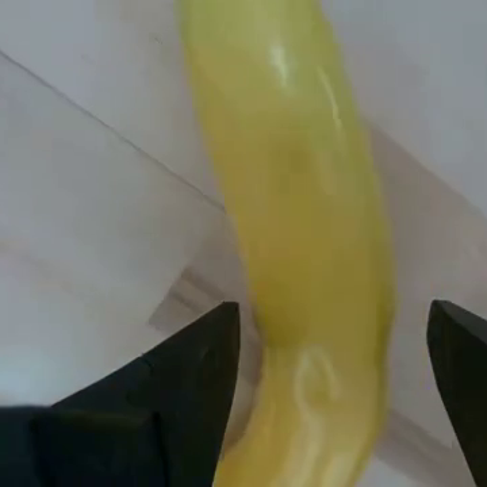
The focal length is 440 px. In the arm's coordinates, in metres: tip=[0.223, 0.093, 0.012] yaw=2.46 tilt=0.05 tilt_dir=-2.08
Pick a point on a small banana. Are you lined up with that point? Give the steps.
Small banana: at (296, 203)
Spot straight below the gripper: (332, 303)
Gap right in the image ≈ -0.010 m
Gap up in the image ≈ 0.027 m
Image right, in the arm's axes = (cos(yaw), sin(yaw)) = (cos(2.46), sin(2.46)) = (-0.777, 0.630)
Image up, in the arm's axes = (-sin(yaw), cos(yaw)) = (-0.630, -0.777)
Move = gap right × image right + gap up × image up = -0.010 × (-0.777, 0.630) + 0.027 × (-0.630, -0.777) = (-0.009, -0.027) m
Target = tip + move = (0.223, 0.093) + (-0.009, -0.027) = (0.214, 0.066) m
Length of the move = √((-0.009)² + (-0.027)²) = 0.028 m
Lined up (within 0.02 m)? 0.028 ≥ 0.02, so no
